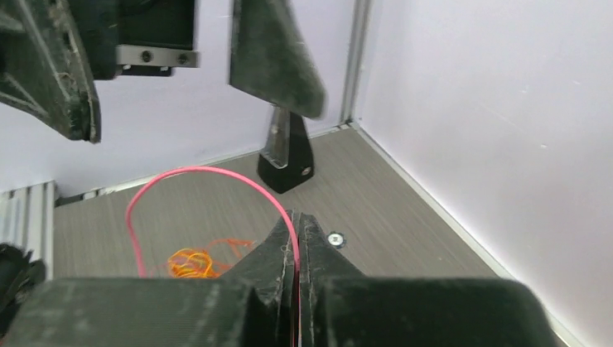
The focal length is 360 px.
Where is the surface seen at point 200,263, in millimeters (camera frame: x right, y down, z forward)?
(-186, 159, 625)

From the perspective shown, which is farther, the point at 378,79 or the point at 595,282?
the point at 378,79

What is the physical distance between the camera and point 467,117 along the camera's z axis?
2.127 ft

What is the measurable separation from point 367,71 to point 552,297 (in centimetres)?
60.3

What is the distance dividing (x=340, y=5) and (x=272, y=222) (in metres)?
0.497

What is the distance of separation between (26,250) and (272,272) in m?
0.739

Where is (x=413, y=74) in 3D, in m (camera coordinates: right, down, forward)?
(0.222, -0.203, 0.743)

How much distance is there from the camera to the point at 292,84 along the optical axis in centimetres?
17.3

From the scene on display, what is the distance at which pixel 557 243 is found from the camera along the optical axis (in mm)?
558

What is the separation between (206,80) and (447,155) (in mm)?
523

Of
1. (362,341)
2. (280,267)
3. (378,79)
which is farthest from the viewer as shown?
(378,79)

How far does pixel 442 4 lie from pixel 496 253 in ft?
1.522

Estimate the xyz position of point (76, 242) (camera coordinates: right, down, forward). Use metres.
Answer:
(-0.421, 0.126, 0.647)

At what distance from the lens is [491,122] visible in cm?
60.7

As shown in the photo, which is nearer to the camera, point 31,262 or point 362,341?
point 362,341

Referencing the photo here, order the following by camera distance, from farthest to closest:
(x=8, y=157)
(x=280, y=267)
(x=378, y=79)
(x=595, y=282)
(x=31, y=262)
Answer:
(x=378, y=79), (x=8, y=157), (x=31, y=262), (x=595, y=282), (x=280, y=267)

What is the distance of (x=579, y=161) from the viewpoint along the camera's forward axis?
0.497 metres

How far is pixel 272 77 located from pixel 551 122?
0.501 meters

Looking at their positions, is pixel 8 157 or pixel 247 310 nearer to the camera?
pixel 247 310

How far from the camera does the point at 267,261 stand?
0.091 metres

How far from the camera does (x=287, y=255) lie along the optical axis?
96mm

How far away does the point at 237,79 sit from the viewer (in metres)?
0.201

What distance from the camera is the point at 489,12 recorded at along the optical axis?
1.834ft
